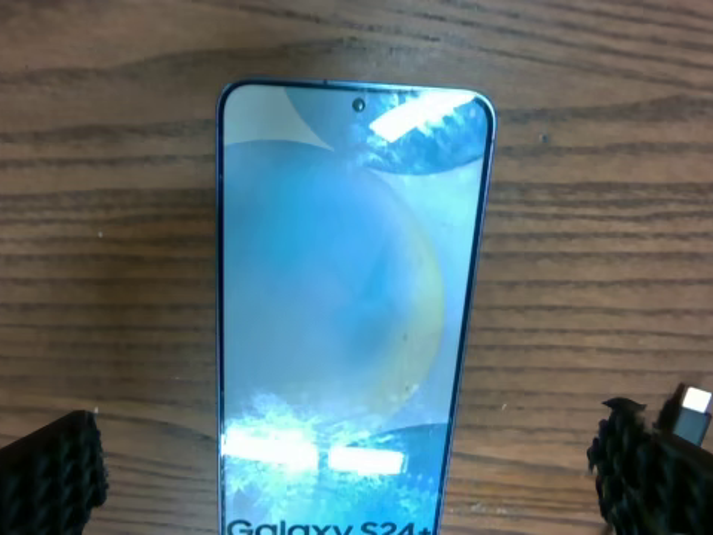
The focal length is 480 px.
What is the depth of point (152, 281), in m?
0.147
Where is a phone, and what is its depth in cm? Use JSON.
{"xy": [355, 162], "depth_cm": 13.3}
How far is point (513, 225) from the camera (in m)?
0.148
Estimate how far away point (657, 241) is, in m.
0.152
